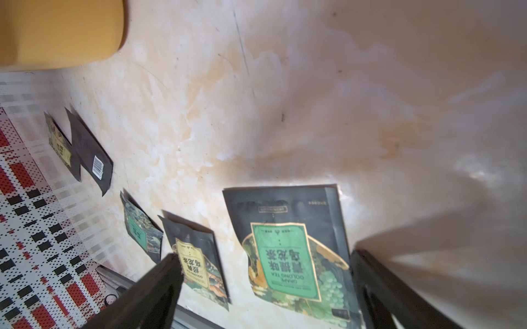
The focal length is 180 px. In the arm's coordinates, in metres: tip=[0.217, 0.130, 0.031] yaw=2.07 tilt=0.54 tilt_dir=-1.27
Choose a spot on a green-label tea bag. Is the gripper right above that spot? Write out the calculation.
Green-label tea bag: pixel (288, 225)
Where the gripper would land: (287, 233)
Offset right in the image ≈ 0.001 m
Offset up in the image ≈ 0.006 m
Image right, in the arm's axes = (cos(yaw), sin(yaw)) = (cos(2.07), sin(2.07)) = (-0.479, 0.878)
Image up, in the arm's axes = (-sin(yaw), cos(yaw)) = (-0.878, -0.479)
Move = offset right × image right + offset up × image up = 0.001 × (-0.479, 0.878) + 0.006 × (-0.878, -0.479) = (-0.006, -0.002) m
Goal = tip + move = (0.217, 0.130) + (-0.006, -0.002) = (0.211, 0.128) m
Length of the move = √((-0.006)² + (-0.002)²) = 0.006 m
Lined up (within 0.02 m)? 0.006 < 0.02, so yes
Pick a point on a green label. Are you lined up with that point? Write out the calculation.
Green label: pixel (282, 246)
Where the gripper would land: (287, 233)
Offset right in the image ≈ -0.002 m
Offset up in the image ≈ -0.010 m
Image right, in the arm's axes = (cos(yaw), sin(yaw)) = (cos(2.07), sin(2.07)) = (-0.479, 0.878)
Image up, in the arm's axes = (-sin(yaw), cos(yaw)) = (-0.878, -0.479)
Move = offset right × image right + offset up × image up = -0.002 × (-0.479, 0.878) + (-0.010) × (-0.878, -0.479) = (0.010, 0.003) m
Goal = tip + move = (0.217, 0.130) + (0.010, 0.003) = (0.227, 0.133) m
Length of the move = √(0.010² + 0.003²) = 0.010 m
Lined up (within 0.02 m)? 0.010 < 0.02, so yes
